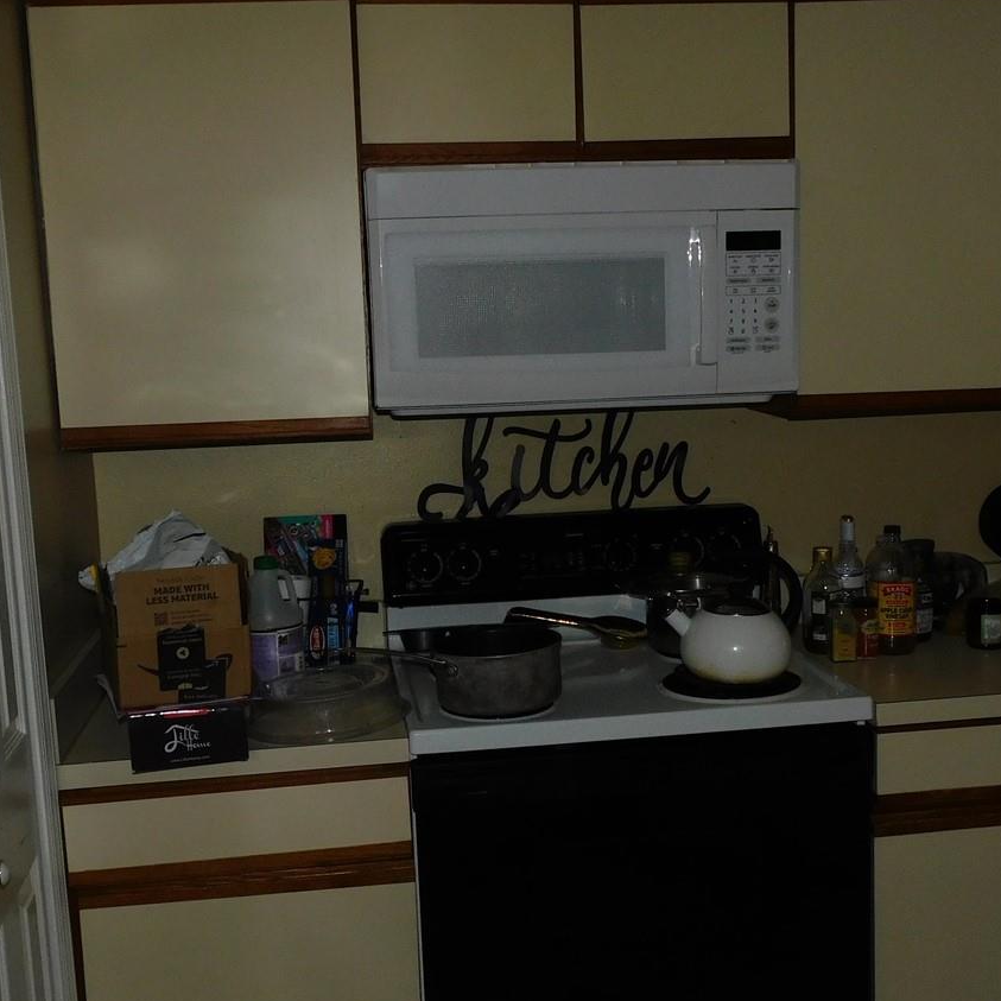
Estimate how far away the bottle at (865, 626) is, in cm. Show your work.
Opposite edges: (864, 595), (869, 658)
True size ≈ 12.2 cm
Size in the image = √((869 − 864)² + (658 − 595)²) = 63 px
Focal length ≈ 1320 px
Depth = focal length × true size ÷ size in the image = 1320 × 12.2 ÷ 63 = 255.6 cm
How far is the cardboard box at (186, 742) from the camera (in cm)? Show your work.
Opposite edges: (128, 744), (248, 729)
True size ≈ 18.7 cm
Size in the image = √((248 − 128)² + (744 − 729)²) = 121 px
Depth = focal length × true size ÷ size in the image = 1320 × 18.7 ÷ 121 = 204.0 cm
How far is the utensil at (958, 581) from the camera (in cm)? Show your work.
Opposite edges: (942, 551), (942, 619)
True size ≈ 14.0 cm
Size in the image = 619 − 551 = 68 px
Depth = focal length × true size ÷ size in the image = 1320 × 14.0 ÷ 68 = 271.8 cm
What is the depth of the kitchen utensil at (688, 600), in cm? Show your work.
Opposite edges: (654, 651), (743, 579)
True size ≈ 22.4 cm
Size in the image = √((743 − 654)² + (651 − 579)²) = 114 px
Depth = focal length × true size ÷ size in the image = 1320 × 22.4 ÷ 114 = 259.4 cm
